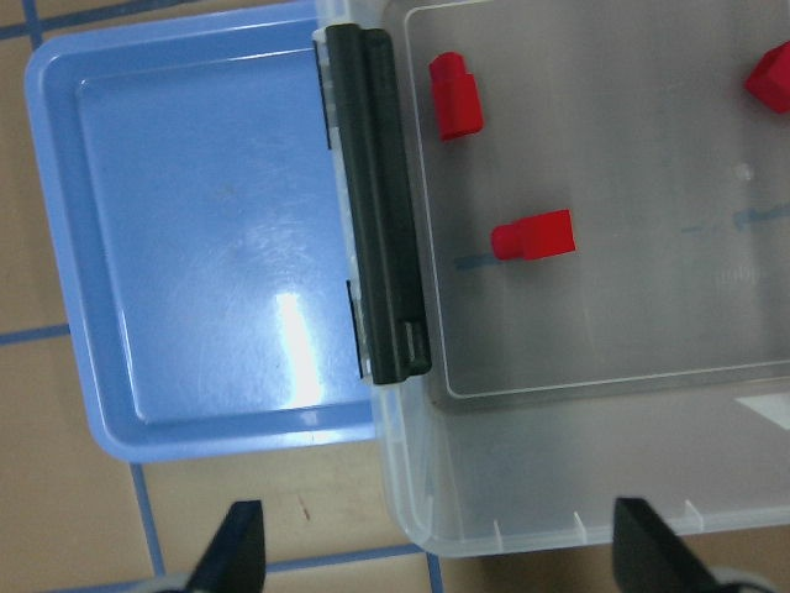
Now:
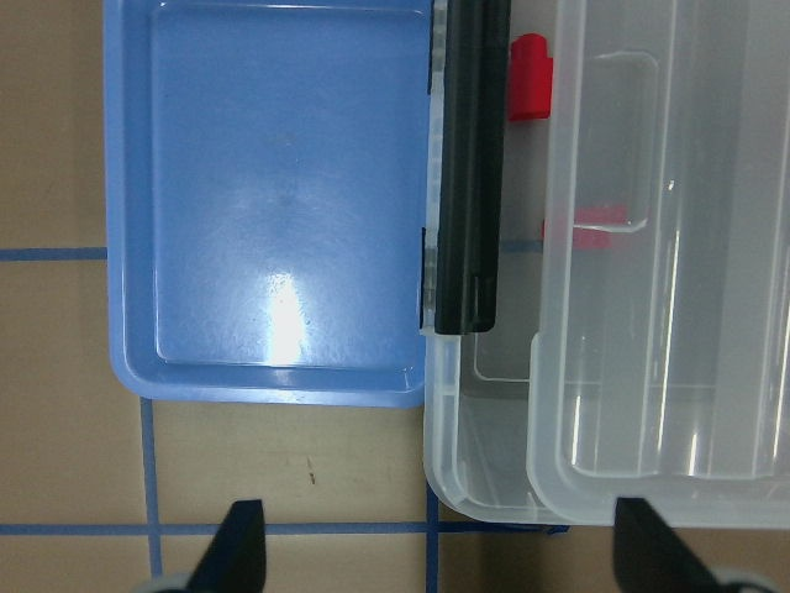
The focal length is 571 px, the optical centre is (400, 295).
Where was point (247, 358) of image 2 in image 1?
[225, 410]
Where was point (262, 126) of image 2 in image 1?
[201, 183]
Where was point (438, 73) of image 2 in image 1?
[335, 129]
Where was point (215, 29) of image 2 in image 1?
[140, 96]
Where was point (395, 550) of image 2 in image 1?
[398, 573]
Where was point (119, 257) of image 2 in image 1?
[81, 329]
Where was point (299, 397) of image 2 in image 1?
[281, 440]
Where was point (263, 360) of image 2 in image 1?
[240, 409]
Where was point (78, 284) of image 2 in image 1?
[52, 362]
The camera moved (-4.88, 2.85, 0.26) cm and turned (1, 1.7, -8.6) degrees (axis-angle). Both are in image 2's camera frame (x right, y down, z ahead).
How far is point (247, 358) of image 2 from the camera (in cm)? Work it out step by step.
Match in image 1: (225, 410)
Lens distortion: small
Without the rotation = (225, 410) rotated by (-1, -1.7, 8.6) degrees = (189, 392)
Parallax in x = 189 - 247 = -58 px
Pixels from centre = 189 - 400 = -211 px
Depth = (focal length * move right - pixels from centre * move ahead) / parallax = (571 * (-4.88) - (-211) * 0.26) / (-58) = (-2786.48 - (-54.86)) / (-58) = -2731.62 / (-58) = 47.1 cm
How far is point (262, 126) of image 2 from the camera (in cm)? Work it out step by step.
Match in image 1: (201, 183)
Lens distortion: small
Without the rotation = (201, 183) rotated by (-1, -1.7, 8.6) degrees = (201, 162)
Parallax in x = 201 - 262 = -61 px
Pixels from centre = 201 - 400 = -199 px
Depth = (focal length * move right - pixels from centre * move ahead) / parallax = (571 * (-4.88) - (-199) * 0.26) / (-61) = (-2786.48 - (-51.74)) / (-61) = -2734.74 / (-61) = 44.8 cm
